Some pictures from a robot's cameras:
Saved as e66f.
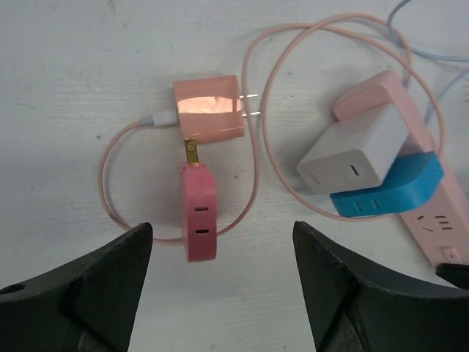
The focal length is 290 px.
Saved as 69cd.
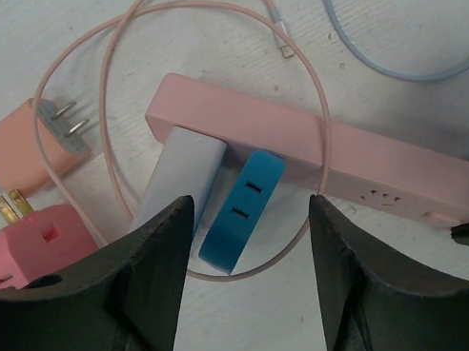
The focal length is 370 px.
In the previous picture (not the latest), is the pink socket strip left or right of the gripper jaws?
right
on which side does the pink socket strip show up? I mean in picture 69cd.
right
